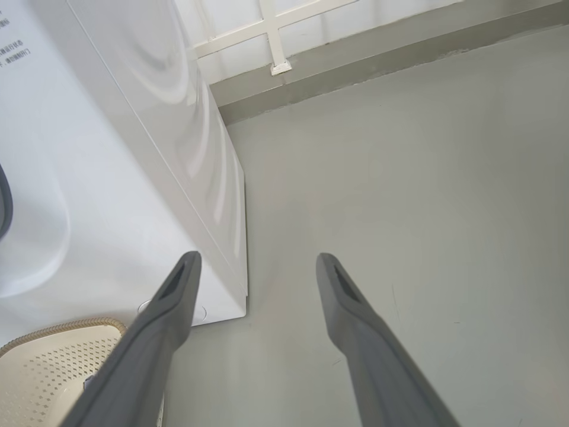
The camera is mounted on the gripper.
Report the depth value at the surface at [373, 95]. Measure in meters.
0.891 m.
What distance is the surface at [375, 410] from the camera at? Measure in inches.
Estimated at 2.5 in.
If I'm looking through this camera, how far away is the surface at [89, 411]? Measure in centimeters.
Somewhere near 5.0 cm.
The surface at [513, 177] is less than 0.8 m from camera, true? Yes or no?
Yes
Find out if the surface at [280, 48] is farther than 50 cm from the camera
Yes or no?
Yes
